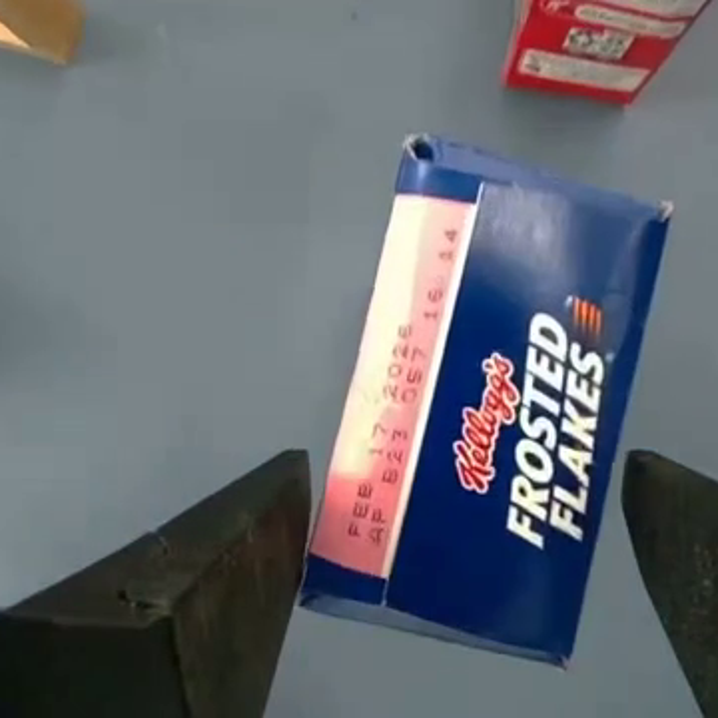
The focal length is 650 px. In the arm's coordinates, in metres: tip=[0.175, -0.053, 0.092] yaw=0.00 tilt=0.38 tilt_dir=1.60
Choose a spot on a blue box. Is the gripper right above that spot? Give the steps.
Blue box: pixel (451, 549)
Spot straight below the gripper: (470, 478)
Gap right in the image ≈ -0.003 m
Gap up in the image ≈ -0.010 m
Image right, in the arm's axes = (cos(yaw), sin(yaw)) = (cos(0.00), sin(0.00)) = (1.000, 0.000)
Image up, in the arm's axes = (-sin(yaw), cos(yaw)) = (0.000, 1.000)
Move = gap right × image right + gap up × image up = -0.003 × (1.000, 0.000) + (-0.010) × (0.000, 1.000) = (-0.003, -0.010) m
Target = tip + move = (0.175, -0.053) + (-0.003, -0.010) = (0.172, -0.063) m
Distance to move = √((-0.003)² + (-0.010)²) = 0.010 m
Lined up (within 0.02 m)? 0.010 < 0.02, so yes
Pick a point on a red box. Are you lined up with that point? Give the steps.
Red box: pixel (593, 46)
Spot straight below the gripper: (470, 478)
Gap right in the image ≈ 0.039 m
Gap up in the image ≈ 0.108 m
Image right, in the arm's axes = (cos(yaw), sin(yaw)) = (cos(0.00), sin(0.00)) = (1.000, 0.000)
Image up, in the arm's axes = (-sin(yaw), cos(yaw)) = (0.000, 1.000)
Move = gap right × image right + gap up × image up = 0.039 × (1.000, 0.000) + 0.108 × (0.000, 1.000) = (0.039, 0.108) m
Target = tip + move = (0.175, -0.053) + (0.039, 0.108) = (0.214, 0.055) m
Distance to move = √(0.039² + 0.108²) = 0.115 m
Lined up (within 0.02 m)? 0.115 ≥ 0.02, so no
